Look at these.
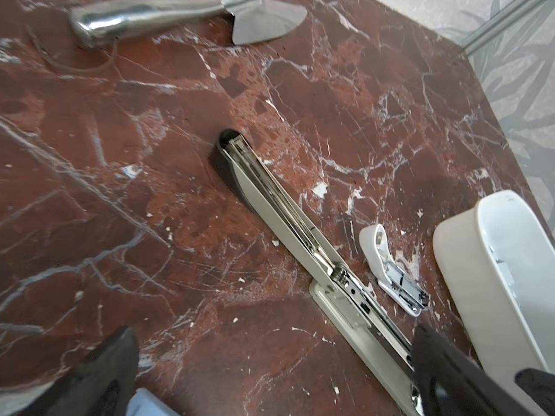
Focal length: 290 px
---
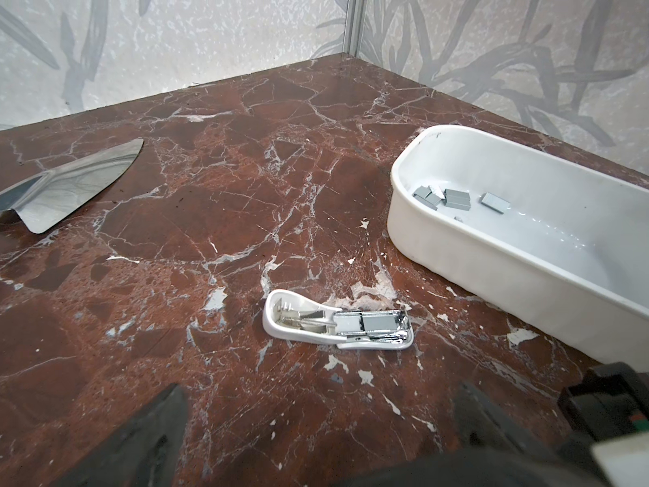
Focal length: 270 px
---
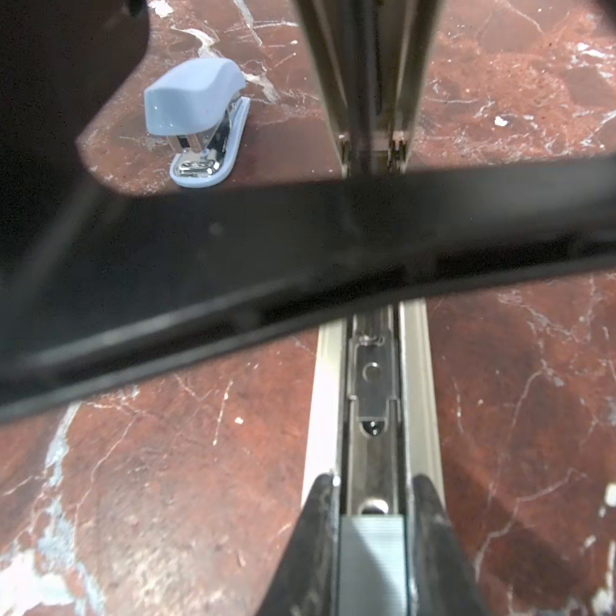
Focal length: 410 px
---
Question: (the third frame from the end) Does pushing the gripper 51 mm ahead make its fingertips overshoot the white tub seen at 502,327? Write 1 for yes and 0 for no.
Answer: 0

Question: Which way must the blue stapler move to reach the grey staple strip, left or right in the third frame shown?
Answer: right

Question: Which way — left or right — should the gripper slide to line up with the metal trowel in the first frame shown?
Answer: left

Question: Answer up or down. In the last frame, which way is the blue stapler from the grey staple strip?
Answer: up

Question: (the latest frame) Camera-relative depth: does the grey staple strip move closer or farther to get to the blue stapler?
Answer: farther

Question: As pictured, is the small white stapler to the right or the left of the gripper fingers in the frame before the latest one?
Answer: right

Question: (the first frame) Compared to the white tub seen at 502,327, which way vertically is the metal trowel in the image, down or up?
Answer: up

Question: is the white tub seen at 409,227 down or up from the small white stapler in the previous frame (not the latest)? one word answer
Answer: up

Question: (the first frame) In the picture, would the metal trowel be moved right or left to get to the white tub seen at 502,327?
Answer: right

